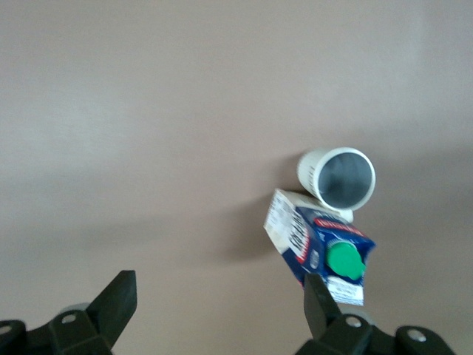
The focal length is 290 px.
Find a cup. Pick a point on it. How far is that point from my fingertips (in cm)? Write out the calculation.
Where the fingertips would meet: pixel (220, 289), depth ≈ 16.4 cm
Cup: pixel (344, 190), depth ≈ 43.2 cm
Ahead = object depth - fingertip depth = 43.2 - 16.4 = 26.8 cm
Right of the fingertips ≈ 16.9 cm
Down from the fingertips ≈ -4.8 cm
Straight-line distance = √(ahead² + right² + down²) = √(26.8² + 16.9² + (-4.8)²) = 32.0 cm
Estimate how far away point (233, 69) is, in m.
0.436
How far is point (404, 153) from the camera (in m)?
0.475
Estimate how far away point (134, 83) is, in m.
0.430
